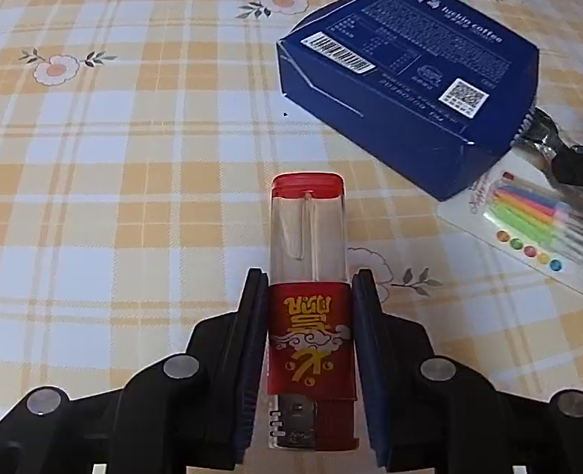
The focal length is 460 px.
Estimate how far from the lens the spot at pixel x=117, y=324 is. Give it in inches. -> Roughly 7.0 inches from the viewpoint.
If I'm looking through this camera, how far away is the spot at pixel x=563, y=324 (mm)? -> 204 millimetres or so.
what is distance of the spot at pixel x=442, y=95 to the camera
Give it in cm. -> Roughly 22.3 centimetres from the viewpoint.
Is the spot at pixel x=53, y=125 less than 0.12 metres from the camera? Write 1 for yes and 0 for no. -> 0
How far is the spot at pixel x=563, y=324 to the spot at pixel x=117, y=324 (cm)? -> I'd say 21.1 centimetres.
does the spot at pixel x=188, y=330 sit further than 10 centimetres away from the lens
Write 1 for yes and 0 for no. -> 1
